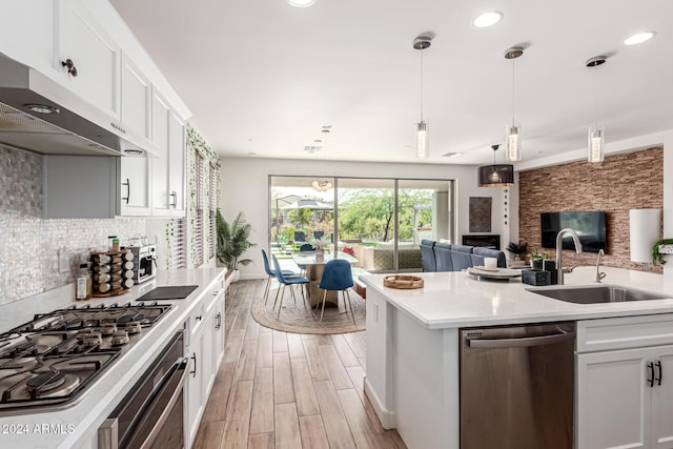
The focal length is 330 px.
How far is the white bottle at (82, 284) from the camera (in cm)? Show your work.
Edge pixels: (83, 263), (83, 300)
True size ~ 21.7 cm
Size in pixels = 300 - 263 = 37 px
Distance from the camera = focal length * true size / size in pixels = 330 * 21.7 / 37 = 193.5 cm
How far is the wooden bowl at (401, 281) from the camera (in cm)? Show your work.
Edge pixels: (382, 282), (423, 282)
True size ~ 27.7 cm
Size in pixels = 423 - 382 = 41 px
Distance from the camera = focal length * true size / size in pixels = 330 * 27.7 / 41 = 223.0 cm
